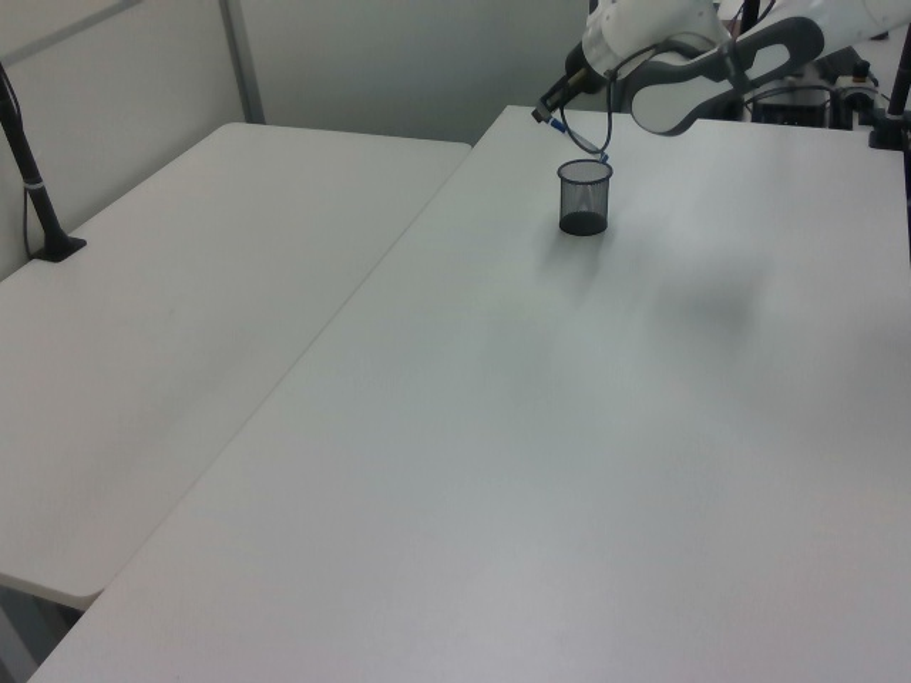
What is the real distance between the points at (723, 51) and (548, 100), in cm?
31.7
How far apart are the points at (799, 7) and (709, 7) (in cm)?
15.6
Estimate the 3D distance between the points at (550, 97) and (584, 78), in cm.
6.2
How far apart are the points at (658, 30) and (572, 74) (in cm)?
16.7
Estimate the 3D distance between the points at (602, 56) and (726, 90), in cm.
21.2
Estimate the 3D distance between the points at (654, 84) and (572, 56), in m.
0.205
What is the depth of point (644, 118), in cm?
113.3
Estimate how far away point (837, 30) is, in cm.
97.5
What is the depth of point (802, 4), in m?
0.976
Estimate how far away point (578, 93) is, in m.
1.313
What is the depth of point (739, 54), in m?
1.024
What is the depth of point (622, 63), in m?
1.201
